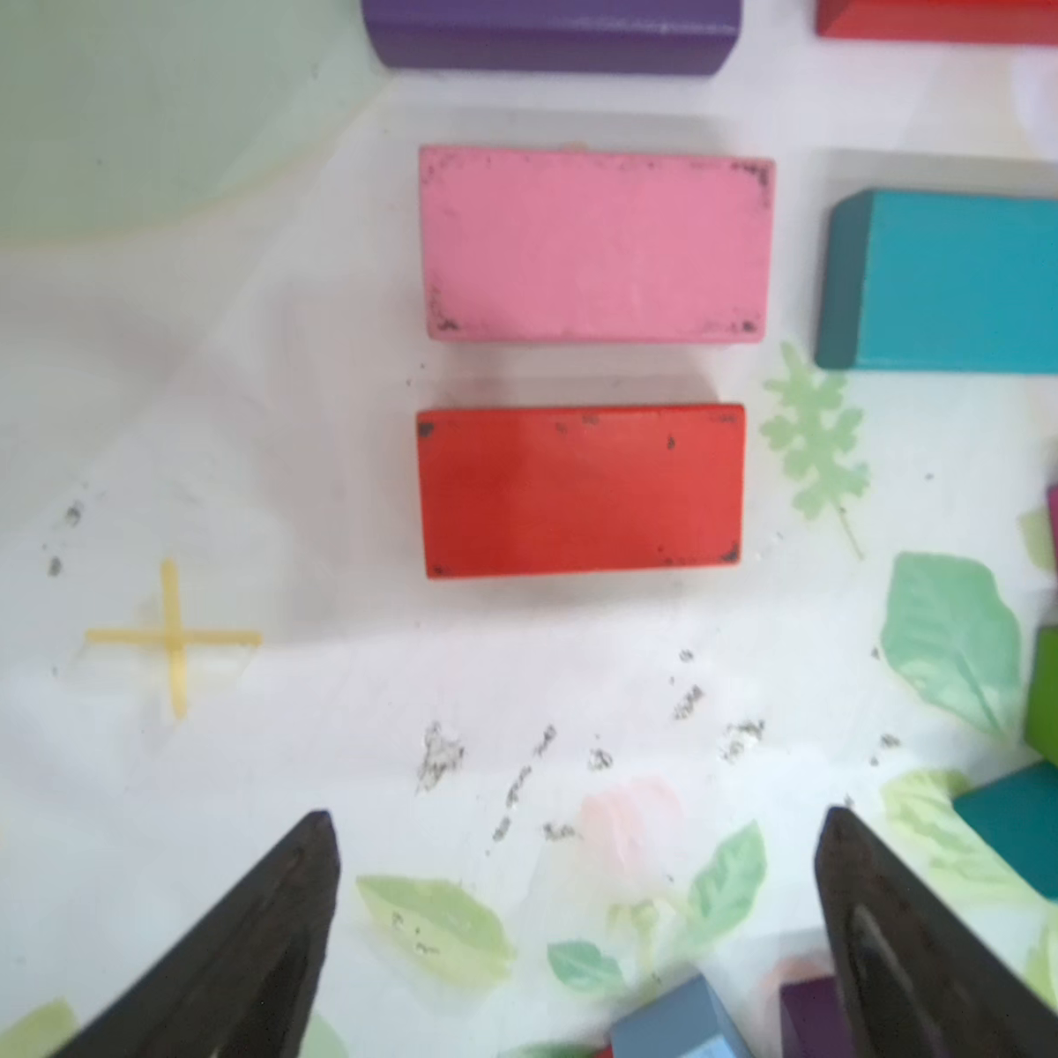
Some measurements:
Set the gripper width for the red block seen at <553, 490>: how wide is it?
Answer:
approximately 1.1 inches
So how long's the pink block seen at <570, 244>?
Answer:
approximately 2.3 inches
